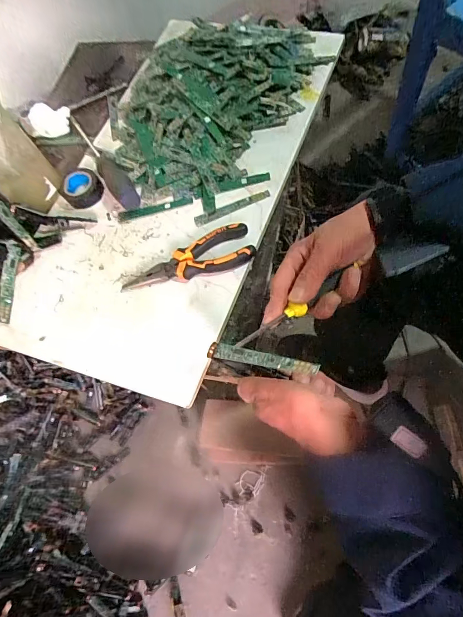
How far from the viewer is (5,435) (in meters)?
0.840

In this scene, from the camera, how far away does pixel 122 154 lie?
559 millimetres

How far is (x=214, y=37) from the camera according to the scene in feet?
1.877

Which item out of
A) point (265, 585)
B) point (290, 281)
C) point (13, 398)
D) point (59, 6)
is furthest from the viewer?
point (59, 6)

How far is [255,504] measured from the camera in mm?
680

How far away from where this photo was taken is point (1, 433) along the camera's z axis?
844 millimetres

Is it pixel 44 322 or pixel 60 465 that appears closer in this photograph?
pixel 44 322

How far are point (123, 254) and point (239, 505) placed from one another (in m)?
0.542

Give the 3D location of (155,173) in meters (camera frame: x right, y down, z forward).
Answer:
(-0.088, -0.163, 0.518)

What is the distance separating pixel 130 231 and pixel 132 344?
155 mm

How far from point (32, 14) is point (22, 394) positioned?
3.107 feet

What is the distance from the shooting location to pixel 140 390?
388mm

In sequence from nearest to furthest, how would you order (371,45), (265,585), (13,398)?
(265,585), (13,398), (371,45)

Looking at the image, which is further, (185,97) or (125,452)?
(125,452)

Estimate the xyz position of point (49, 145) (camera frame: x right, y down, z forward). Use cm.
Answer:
(-25.3, -22.2, 61.9)

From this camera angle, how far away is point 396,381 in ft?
2.423

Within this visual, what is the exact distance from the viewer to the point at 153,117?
538 mm

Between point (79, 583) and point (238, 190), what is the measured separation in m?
0.768

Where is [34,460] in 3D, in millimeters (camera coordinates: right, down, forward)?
(-423, 351, 808)

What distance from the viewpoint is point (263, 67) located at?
0.539 m

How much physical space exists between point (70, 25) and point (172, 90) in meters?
0.884

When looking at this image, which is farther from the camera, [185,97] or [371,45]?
[371,45]

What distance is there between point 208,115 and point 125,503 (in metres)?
0.728
